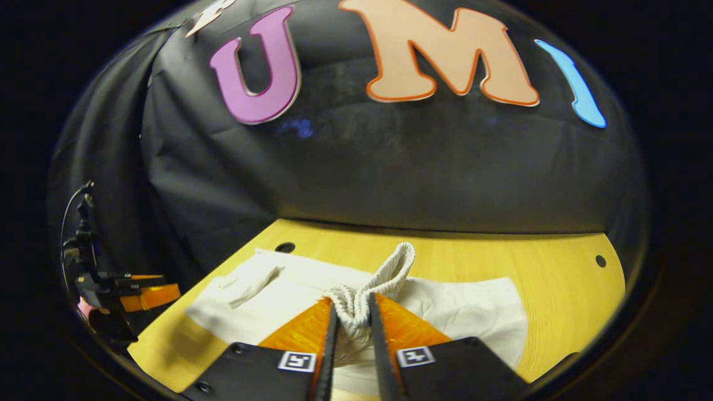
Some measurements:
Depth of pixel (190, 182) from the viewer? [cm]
62.4 cm.

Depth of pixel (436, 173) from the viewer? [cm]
38.9 cm.

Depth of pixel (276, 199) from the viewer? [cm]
54.6 cm.

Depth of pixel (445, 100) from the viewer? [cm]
30.4 cm.

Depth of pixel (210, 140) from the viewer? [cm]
49.8 cm.

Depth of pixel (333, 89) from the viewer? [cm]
34.4 cm.

